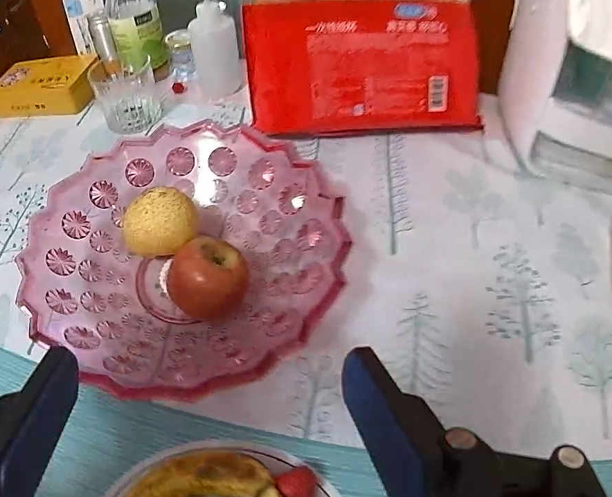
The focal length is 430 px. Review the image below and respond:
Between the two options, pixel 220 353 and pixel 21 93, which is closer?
pixel 220 353

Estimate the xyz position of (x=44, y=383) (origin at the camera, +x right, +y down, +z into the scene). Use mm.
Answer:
(-61, 34, 84)

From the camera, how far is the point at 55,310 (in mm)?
290

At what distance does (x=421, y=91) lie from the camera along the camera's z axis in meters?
0.454

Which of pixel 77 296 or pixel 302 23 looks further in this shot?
pixel 302 23

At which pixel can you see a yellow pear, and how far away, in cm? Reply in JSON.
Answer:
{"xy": [160, 220], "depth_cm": 33.0}

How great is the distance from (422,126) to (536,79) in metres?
0.155

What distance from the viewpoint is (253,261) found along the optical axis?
380mm

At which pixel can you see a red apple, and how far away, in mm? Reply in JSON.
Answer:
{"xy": [206, 277], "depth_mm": 312}

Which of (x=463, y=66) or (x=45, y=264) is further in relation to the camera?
(x=463, y=66)

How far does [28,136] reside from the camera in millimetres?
499

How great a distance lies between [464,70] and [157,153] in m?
0.364

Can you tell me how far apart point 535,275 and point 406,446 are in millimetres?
378

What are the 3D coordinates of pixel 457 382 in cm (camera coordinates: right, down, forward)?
(13.2, 11.0, 32.9)

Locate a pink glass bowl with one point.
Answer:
(84,260)

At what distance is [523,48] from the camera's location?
41.6cm

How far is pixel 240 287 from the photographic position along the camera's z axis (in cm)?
32.2

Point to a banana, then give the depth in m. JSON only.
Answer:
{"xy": [202, 475], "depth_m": 0.246}

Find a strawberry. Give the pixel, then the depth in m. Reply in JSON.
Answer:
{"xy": [297, 484], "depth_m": 0.251}

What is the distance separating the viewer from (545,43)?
1.176ft

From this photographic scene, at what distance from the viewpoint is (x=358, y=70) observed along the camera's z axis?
431 millimetres

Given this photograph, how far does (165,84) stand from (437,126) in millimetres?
384
